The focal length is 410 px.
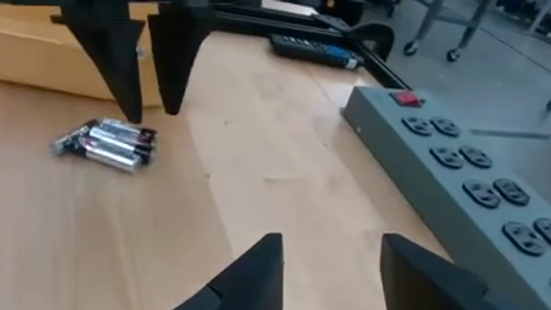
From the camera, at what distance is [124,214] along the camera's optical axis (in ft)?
0.912

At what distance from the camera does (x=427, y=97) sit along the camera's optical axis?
48.3 centimetres

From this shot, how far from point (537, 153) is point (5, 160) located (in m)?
2.928

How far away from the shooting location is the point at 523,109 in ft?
10.371

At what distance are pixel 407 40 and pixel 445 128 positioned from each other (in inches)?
135.04

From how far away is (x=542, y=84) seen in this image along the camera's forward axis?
384.6cm

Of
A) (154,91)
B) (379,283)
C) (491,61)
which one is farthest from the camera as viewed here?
(491,61)

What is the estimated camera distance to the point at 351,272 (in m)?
0.288

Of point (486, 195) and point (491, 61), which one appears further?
point (491, 61)

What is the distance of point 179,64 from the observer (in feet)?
0.990

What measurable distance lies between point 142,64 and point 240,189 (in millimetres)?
132

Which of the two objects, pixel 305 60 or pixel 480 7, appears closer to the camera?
pixel 305 60

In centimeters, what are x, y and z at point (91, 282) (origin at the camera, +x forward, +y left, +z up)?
(23.2, 10.4, -7.2)

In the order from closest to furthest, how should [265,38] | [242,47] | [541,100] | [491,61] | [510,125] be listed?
[242,47], [265,38], [510,125], [541,100], [491,61]

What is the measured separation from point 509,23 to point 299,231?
574.4 cm

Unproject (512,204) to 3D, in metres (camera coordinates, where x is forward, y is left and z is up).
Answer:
(0.341, -0.203, -0.043)

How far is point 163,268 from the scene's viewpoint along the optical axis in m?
0.252

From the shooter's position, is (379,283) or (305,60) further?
(305,60)

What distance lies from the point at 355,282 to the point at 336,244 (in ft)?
0.114

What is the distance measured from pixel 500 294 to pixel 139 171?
281mm

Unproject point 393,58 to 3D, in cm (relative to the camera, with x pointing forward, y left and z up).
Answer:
(327.5, -94.0, 76.5)

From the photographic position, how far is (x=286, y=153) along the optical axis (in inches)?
15.14

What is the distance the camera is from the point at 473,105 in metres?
2.915
